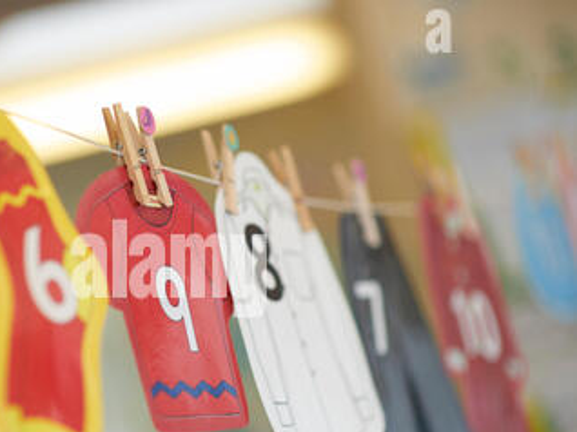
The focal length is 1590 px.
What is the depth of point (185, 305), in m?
1.029
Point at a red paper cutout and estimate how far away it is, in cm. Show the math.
Position in the image: (146, 316)
Opposite edges: (122, 167), (213, 429)
Span in the image = sqrt((213 - 122)^2 + (429 - 167)^2) = 277 px
Physical span: about 17.7 cm
Depth = focal length * physical span / span in the image = 1590 * 17.7 / 277 = 101.6 cm
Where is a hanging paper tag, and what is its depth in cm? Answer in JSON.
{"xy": [31, 305], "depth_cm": 92.0}
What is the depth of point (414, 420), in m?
1.188
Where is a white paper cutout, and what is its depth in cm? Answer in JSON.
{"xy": [294, 324], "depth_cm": 109.9}
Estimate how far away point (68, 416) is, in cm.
92.7
